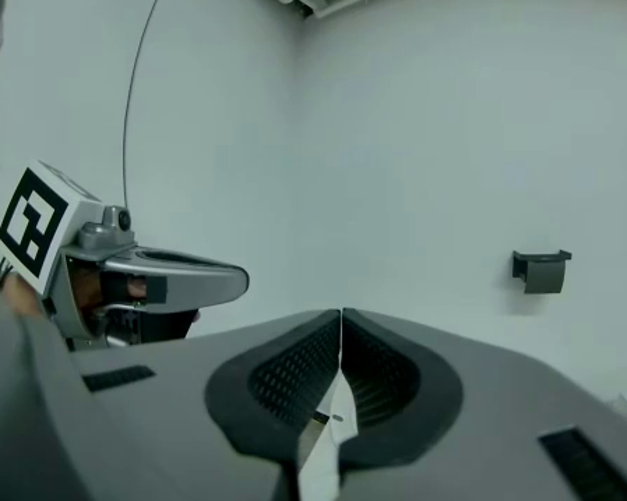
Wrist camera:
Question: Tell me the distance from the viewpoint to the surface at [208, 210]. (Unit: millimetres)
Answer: 791 mm

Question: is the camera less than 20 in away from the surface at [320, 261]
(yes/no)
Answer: no

